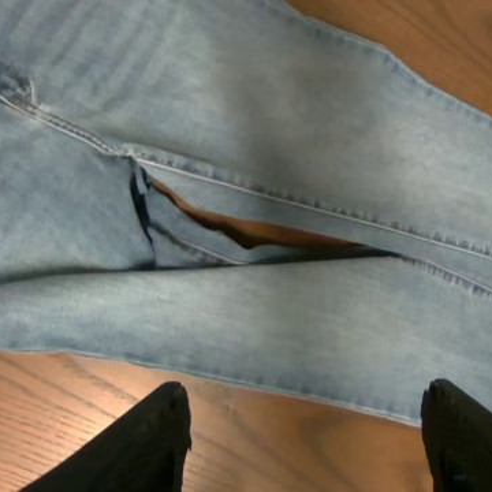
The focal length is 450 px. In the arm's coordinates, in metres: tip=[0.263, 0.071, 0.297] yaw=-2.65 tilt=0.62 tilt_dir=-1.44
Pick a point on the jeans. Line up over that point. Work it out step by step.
Jeans: pixel (49, 104)
Where the gripper would land: (219, 325)
Offset right in the picture ≈ -0.150 m
Offset up in the picture ≈ 0.184 m
Picture right, in the arm's axes = (cos(yaw), sin(yaw)) = (cos(-2.65), sin(-2.65)) = (-0.882, -0.472)
Picture up, in the arm's axes = (-sin(yaw), cos(yaw)) = (0.472, -0.882)
Move = offset right * picture right + offset up * picture up = -0.150 * (-0.882, -0.472) + 0.184 * (0.472, -0.882) = (0.219, -0.091) m
New position = tip + move = (0.263, 0.071) + (0.219, -0.091) = (0.482, -0.020) m
Distance to move = sqrt(0.219^2 + (-0.091)^2) = 0.237 m
Lined up to begin with (within 0.02 m)? 0.237 >= 0.02, so no
